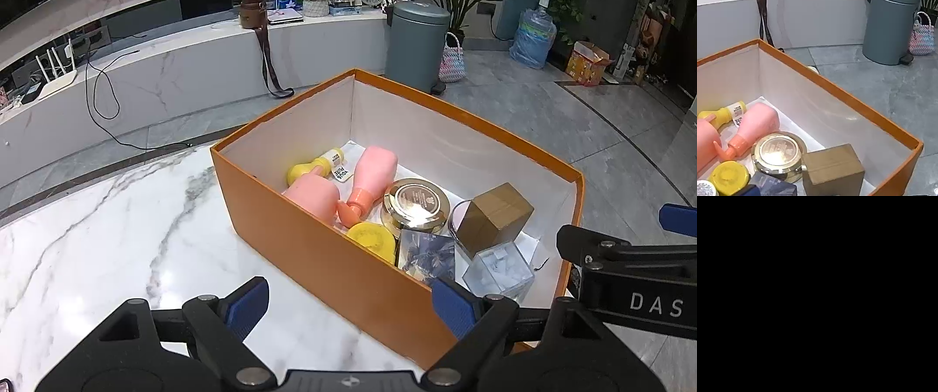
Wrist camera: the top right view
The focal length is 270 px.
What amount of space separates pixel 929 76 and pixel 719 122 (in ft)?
4.011

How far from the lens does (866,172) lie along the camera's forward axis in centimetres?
34.4

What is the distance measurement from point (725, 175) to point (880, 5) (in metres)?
1.161

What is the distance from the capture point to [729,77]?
16.38 inches

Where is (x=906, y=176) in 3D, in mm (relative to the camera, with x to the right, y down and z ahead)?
(91, 80, 263)

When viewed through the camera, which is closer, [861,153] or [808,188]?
[808,188]

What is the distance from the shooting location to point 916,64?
1.454 meters

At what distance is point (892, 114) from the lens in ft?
3.633

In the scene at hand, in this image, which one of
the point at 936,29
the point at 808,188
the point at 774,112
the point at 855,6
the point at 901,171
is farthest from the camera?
the point at 936,29

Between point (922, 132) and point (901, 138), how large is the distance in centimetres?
83.0

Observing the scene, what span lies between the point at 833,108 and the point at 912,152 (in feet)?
0.413

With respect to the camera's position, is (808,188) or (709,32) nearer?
(808,188)

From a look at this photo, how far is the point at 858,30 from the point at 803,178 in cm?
132.0

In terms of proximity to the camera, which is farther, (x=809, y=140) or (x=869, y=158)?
(x=809, y=140)

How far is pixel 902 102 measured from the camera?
3.842 ft

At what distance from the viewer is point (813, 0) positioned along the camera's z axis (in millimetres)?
1354

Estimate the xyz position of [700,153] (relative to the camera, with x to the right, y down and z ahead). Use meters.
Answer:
(-0.155, 0.068, 0.331)

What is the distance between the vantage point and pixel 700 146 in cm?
33.2

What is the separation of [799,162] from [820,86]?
10.0 centimetres

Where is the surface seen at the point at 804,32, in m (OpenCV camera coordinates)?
(-0.075, -0.349, 1.448)

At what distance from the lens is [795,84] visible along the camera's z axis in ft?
1.282

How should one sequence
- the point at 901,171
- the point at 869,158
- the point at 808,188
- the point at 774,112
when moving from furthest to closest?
the point at 774,112
the point at 869,158
the point at 808,188
the point at 901,171

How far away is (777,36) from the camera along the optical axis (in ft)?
4.669
